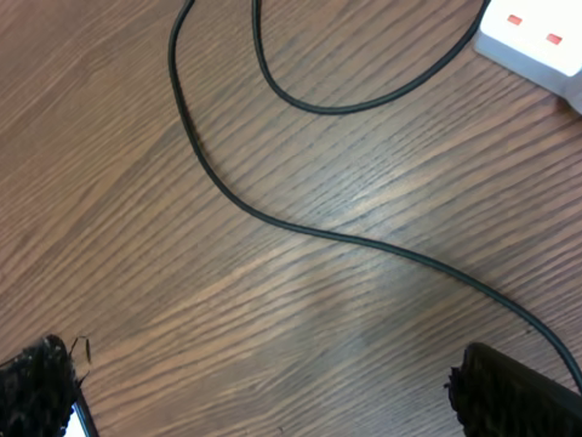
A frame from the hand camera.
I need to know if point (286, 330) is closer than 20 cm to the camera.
No
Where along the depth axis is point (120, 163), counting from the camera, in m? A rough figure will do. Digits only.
0.30
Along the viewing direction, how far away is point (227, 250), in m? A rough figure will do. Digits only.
0.28
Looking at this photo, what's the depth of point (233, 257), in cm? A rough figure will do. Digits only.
28
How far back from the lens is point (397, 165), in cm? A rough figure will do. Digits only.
25
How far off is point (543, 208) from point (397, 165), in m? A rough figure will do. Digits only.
0.09
